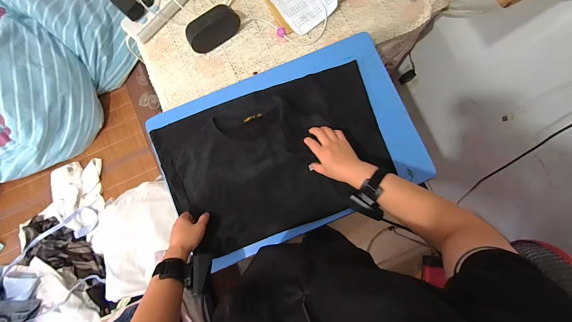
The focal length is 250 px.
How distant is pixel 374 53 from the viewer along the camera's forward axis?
23.84 inches

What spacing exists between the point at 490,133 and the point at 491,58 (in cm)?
22.0

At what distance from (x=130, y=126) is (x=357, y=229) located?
118.5cm

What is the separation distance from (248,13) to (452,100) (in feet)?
2.356

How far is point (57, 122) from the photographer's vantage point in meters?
0.852

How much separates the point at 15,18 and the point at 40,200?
2.185ft

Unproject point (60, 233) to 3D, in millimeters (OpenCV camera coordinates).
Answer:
(-837, 270, 915)

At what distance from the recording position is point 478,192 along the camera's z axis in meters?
0.899

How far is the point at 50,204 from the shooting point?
3.138 feet

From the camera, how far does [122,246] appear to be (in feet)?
2.351

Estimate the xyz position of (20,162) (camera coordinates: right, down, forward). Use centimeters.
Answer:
(-92.7, 0.7, 85.8)

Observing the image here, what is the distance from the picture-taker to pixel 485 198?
87.7cm

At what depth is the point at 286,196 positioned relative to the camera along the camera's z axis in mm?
581

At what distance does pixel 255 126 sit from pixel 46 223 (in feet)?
3.121

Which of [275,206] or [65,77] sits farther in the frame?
[65,77]

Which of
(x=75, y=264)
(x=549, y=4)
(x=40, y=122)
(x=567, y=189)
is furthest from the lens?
(x=75, y=264)

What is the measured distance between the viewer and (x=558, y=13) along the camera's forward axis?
49.2 centimetres

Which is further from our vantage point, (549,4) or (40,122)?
(40,122)

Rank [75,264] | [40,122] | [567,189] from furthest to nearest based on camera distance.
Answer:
[75,264] > [40,122] > [567,189]

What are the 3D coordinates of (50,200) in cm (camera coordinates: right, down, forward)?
(-92.8, 15.7, 97.1)

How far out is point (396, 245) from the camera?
1.284m

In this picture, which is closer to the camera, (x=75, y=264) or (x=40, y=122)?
(x=40, y=122)

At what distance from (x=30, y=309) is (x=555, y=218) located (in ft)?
5.280
